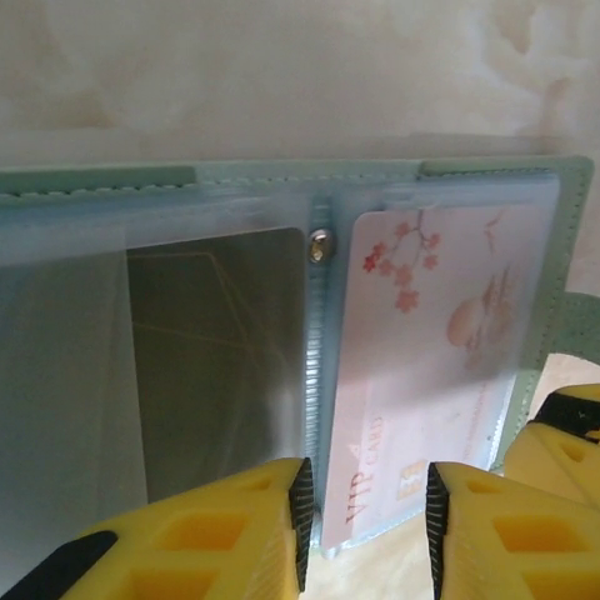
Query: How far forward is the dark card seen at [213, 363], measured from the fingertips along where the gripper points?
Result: 0.2 inches.
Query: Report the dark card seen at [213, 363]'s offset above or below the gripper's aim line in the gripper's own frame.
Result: Up: 0.9 inches.
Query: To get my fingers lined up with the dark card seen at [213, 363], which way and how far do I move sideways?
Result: Left: 1.1 inches.
